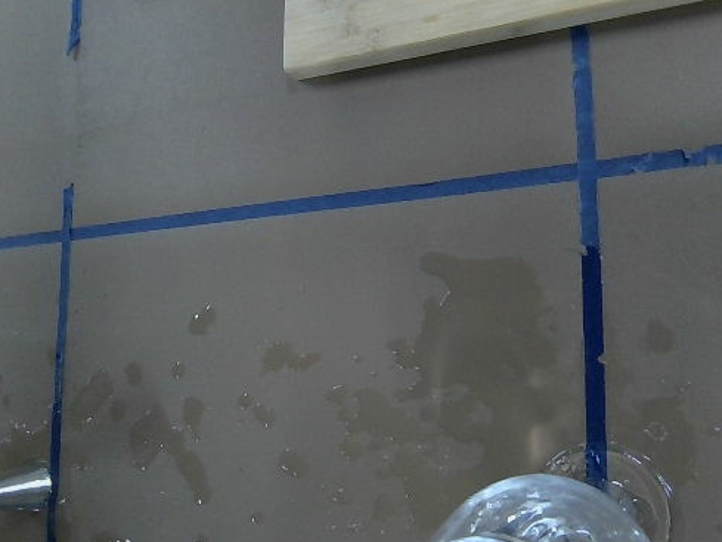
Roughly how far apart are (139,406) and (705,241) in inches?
15.14

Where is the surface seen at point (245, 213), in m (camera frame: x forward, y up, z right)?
(0.474, 0.039, -0.079)

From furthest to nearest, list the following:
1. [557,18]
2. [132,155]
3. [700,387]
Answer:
[132,155], [557,18], [700,387]

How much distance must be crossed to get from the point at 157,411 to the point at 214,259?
0.116 metres

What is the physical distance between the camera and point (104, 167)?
0.542 metres

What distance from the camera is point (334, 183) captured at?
44.4 centimetres

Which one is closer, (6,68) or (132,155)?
(132,155)

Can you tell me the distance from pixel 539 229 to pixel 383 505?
185 millimetres

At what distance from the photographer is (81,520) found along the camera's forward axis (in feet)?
1.659

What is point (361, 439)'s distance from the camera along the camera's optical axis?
1.348 ft

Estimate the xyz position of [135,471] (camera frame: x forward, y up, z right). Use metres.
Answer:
(0.488, -0.143, -0.160)

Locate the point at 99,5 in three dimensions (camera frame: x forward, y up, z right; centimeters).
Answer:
(56.8, 21.3, -21.0)

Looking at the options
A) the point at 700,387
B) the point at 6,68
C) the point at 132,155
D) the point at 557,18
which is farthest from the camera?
the point at 6,68

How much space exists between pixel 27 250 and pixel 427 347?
36.0 centimetres

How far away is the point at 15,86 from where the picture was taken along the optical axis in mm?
604

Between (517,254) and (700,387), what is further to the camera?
(517,254)

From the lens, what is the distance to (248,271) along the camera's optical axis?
0.466 m

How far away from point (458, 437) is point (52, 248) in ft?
1.197

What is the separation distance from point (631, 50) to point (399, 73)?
0.138 meters

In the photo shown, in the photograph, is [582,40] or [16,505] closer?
[582,40]

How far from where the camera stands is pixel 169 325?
49.2 centimetres

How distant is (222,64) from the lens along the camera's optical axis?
1.642 ft

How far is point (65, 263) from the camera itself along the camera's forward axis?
548 mm
